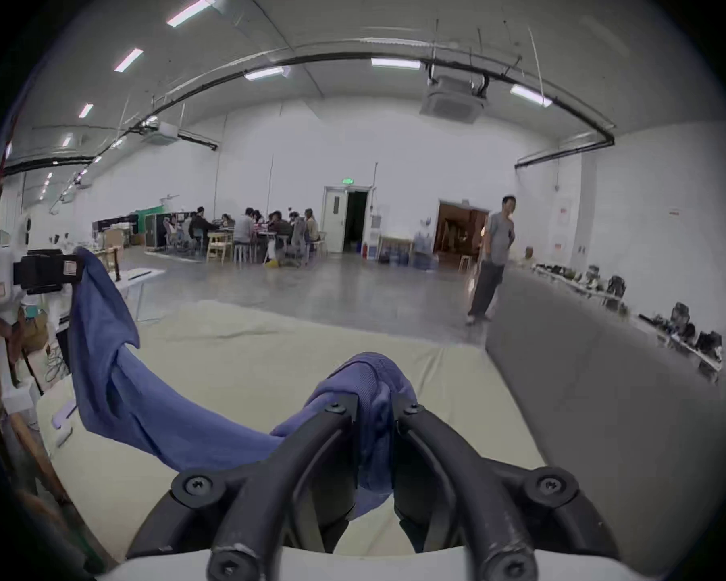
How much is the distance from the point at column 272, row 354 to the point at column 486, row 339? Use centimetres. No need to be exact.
115 cm
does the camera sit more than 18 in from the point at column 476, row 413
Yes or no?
Yes
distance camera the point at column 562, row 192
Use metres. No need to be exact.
5.05 m
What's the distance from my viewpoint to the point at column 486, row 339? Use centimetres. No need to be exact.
118 cm
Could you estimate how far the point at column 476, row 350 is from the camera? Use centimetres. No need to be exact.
118 cm
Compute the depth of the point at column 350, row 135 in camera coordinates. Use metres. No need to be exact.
5.97 m
